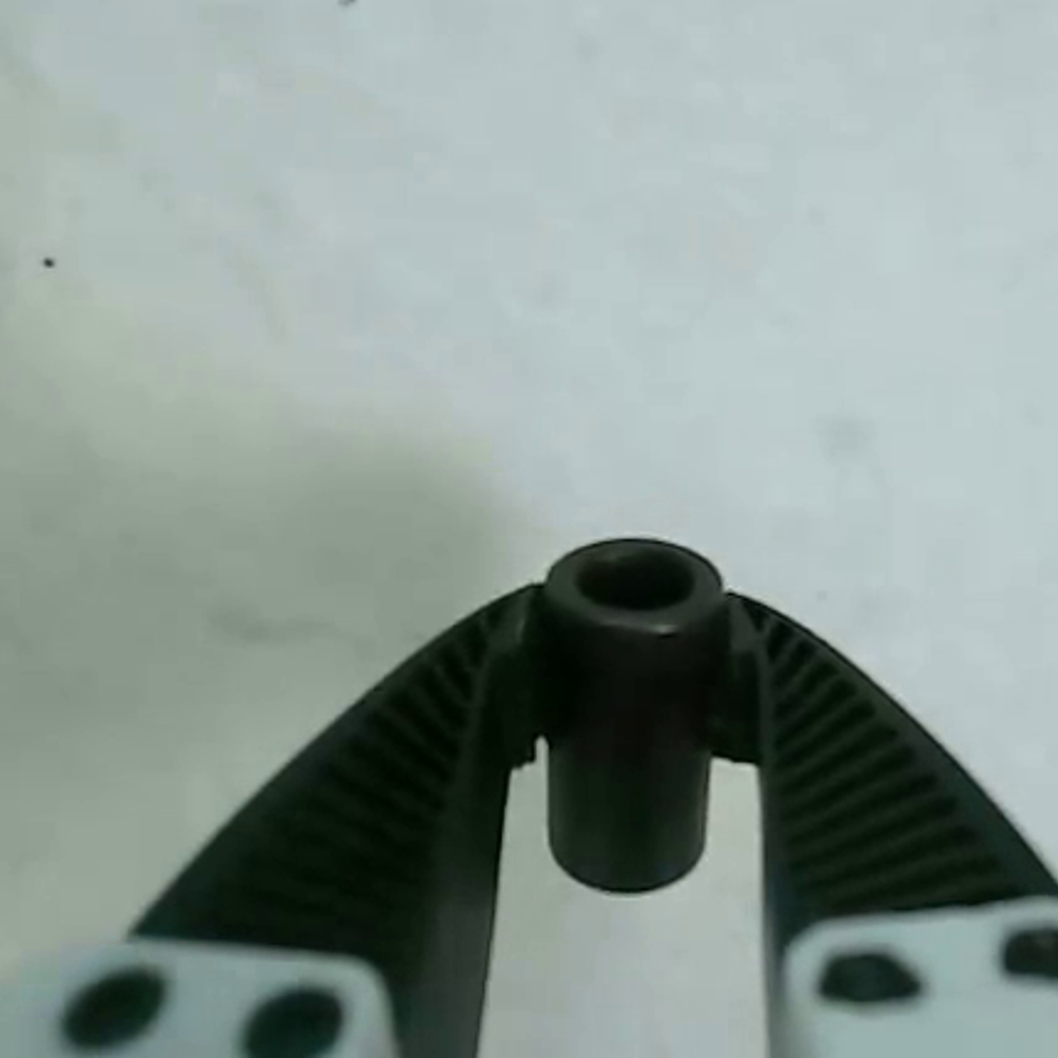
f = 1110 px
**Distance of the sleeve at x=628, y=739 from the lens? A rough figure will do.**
0.12 metres

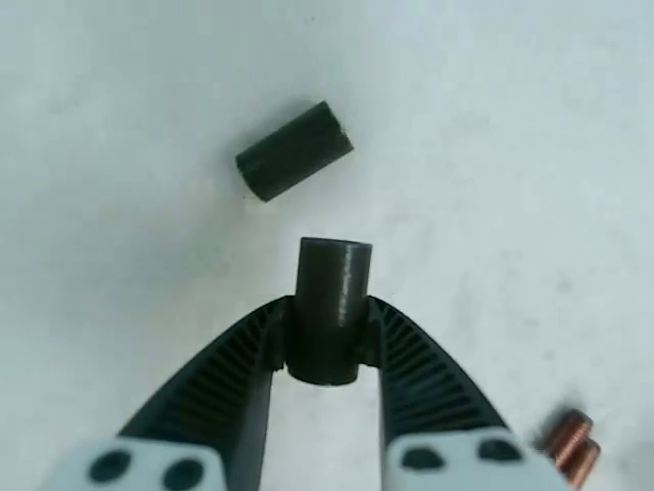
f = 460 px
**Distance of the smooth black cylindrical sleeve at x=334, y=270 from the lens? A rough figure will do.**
0.12 metres

